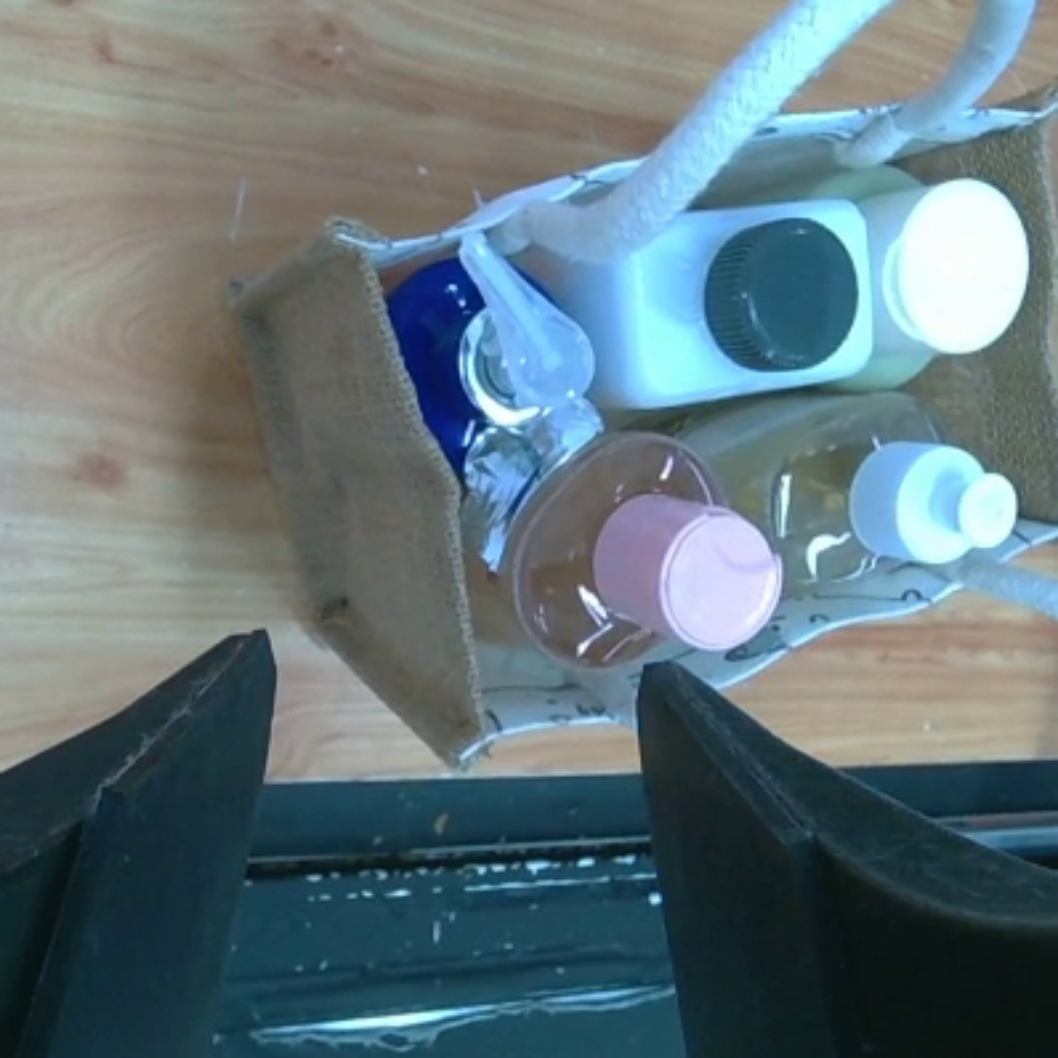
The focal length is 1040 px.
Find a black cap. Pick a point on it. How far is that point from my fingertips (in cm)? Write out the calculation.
Where the fingertips would meet: at (452, 676), depth ≈ 14.9 cm
Black cap: at (780, 296), depth ≈ 23.9 cm
Ahead = object depth − fingertip depth = 23.9 − 14.9 = 9.0 cm
Right of the fingertips ≈ 7.5 cm
Down from the fingertips ≈ -7.6 cm
Distance = √(ahead² + right² + down²) = √(9.0² + 7.5² + (-7.6)²) = 14.0 cm
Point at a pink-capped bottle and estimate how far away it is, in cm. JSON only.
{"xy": [628, 556], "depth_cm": 22.5}
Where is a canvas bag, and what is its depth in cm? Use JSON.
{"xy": [408, 610], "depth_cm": 28.7}
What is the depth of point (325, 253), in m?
0.237
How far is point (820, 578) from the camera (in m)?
0.288
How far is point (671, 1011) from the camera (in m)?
0.475
